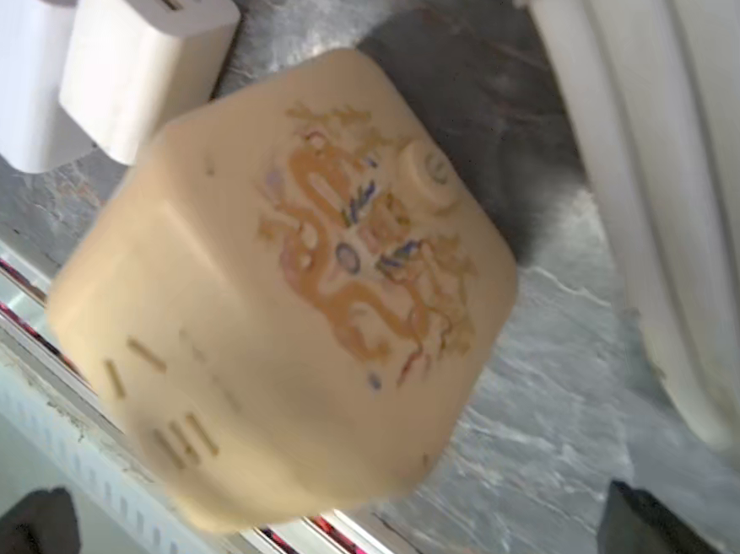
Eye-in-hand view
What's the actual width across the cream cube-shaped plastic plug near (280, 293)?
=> 6.9 cm
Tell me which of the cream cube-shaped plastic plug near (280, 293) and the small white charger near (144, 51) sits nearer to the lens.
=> The cream cube-shaped plastic plug
